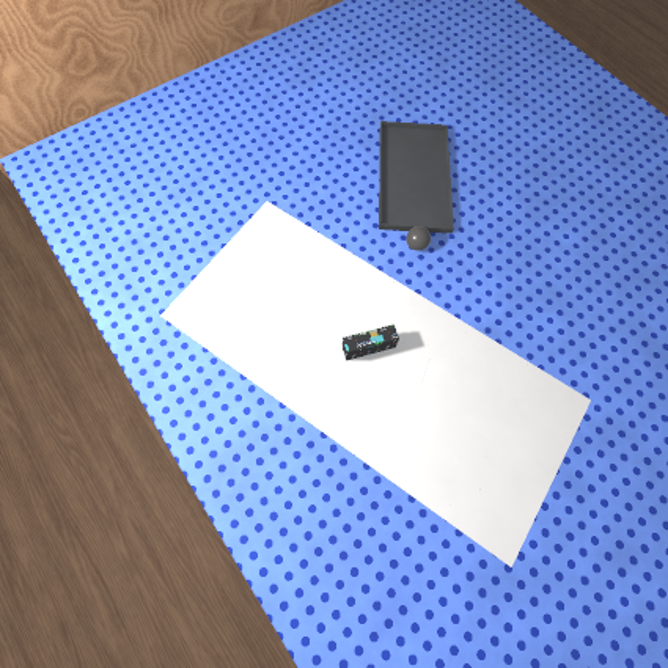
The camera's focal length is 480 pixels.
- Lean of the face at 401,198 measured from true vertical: 90°
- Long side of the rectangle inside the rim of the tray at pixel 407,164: 22cm
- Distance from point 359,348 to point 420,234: 22cm
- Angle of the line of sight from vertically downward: 21°
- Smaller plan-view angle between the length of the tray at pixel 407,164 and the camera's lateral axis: 87°
